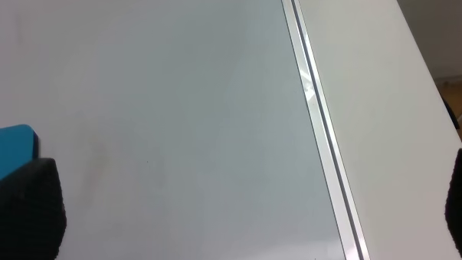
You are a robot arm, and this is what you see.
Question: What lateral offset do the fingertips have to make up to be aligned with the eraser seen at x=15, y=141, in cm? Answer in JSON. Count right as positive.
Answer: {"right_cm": -20.4}

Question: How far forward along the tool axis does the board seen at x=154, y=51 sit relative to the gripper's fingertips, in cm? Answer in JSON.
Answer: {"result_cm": 35.5}

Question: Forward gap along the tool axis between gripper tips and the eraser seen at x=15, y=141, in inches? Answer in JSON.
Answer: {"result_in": 10.3}

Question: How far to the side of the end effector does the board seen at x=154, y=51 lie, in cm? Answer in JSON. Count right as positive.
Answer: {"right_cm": -9.5}

